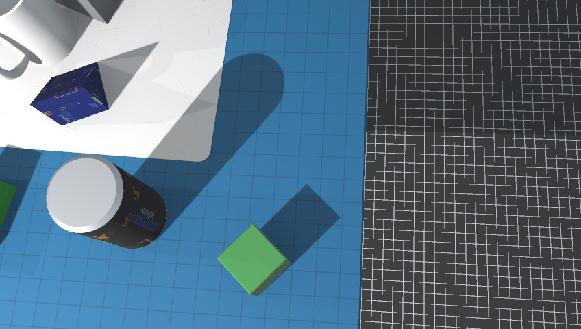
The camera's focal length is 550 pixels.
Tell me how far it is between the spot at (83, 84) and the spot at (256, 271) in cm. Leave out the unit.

25

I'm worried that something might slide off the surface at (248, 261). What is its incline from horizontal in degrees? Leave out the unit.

0

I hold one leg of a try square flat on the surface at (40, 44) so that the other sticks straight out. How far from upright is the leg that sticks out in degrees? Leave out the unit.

90

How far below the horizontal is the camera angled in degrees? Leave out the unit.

74

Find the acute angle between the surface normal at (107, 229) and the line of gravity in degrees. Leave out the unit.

90

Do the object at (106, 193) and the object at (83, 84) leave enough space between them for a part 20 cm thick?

No

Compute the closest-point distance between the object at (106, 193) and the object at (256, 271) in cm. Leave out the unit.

7

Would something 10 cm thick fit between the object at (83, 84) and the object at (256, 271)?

Yes

